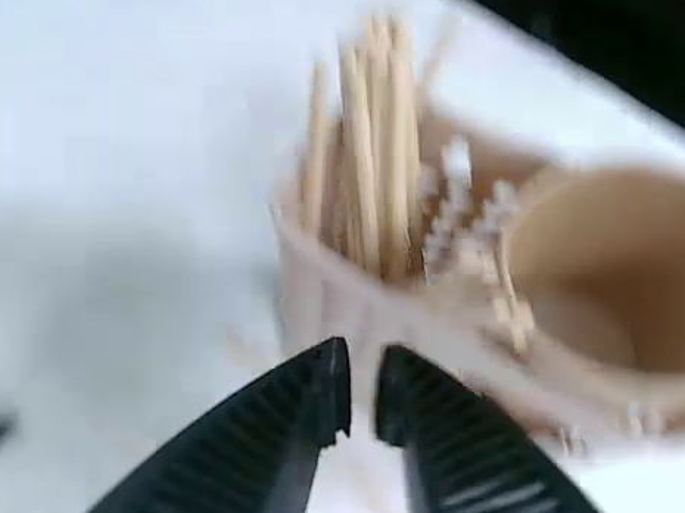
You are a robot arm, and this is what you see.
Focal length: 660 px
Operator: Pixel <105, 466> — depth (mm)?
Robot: 318
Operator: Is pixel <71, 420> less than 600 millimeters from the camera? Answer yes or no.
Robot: yes
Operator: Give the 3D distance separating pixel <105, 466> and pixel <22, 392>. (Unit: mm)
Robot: 55
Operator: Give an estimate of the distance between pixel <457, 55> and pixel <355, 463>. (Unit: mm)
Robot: 271
